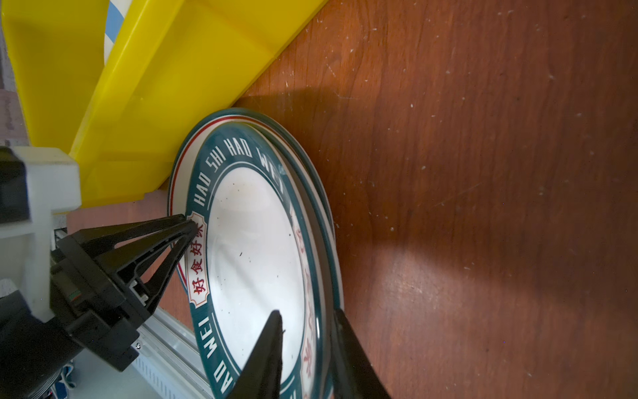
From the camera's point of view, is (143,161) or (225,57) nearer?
(225,57)

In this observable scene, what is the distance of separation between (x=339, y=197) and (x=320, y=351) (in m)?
0.10

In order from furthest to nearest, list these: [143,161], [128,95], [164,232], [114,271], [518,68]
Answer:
[143,161], [164,232], [114,271], [128,95], [518,68]

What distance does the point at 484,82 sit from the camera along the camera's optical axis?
4.73 inches

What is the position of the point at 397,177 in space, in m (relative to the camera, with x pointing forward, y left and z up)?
(0.146, -0.060, 0.011)

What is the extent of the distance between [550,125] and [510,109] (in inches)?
0.70

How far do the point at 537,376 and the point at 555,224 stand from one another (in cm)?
7.7

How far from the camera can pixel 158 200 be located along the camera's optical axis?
0.990ft

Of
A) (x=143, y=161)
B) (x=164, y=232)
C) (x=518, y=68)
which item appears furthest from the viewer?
(x=143, y=161)

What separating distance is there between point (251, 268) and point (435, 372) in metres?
0.14

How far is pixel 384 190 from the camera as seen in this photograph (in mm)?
151

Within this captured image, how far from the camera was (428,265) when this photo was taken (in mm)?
142

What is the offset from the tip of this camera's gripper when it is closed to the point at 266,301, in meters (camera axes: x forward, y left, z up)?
(0.071, 0.028, -0.023)

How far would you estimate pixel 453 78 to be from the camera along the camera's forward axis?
0.13 meters

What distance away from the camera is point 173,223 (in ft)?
0.70

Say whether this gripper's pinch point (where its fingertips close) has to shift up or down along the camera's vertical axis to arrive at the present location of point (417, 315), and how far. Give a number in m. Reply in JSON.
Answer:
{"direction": "down", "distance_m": 0.024}

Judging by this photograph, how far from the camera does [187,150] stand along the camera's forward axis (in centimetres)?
19.9

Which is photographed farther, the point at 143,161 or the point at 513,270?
the point at 143,161

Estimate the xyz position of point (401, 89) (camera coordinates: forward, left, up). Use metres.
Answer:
(0.141, -0.060, 0.062)

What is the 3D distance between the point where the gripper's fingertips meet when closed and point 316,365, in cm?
1.5

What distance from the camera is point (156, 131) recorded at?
18.9cm

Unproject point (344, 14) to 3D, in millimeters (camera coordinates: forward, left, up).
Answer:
(155, -27, 117)

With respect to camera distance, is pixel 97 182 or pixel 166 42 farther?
pixel 97 182

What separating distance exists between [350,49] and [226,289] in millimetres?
204

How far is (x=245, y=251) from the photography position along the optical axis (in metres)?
0.18

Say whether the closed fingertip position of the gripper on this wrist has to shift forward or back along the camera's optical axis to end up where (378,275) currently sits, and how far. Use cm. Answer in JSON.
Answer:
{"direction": "forward", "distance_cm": 6.4}

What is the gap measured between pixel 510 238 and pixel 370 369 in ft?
0.36
